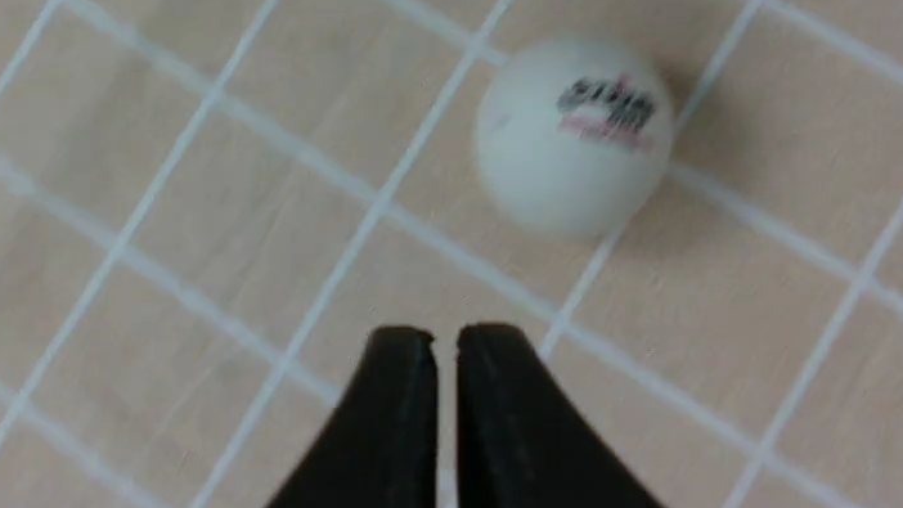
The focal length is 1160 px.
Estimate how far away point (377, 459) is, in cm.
8.8
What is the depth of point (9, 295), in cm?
27.3
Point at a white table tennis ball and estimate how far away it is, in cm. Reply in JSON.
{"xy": [575, 129], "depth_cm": 21.9}
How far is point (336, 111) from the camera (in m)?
0.27
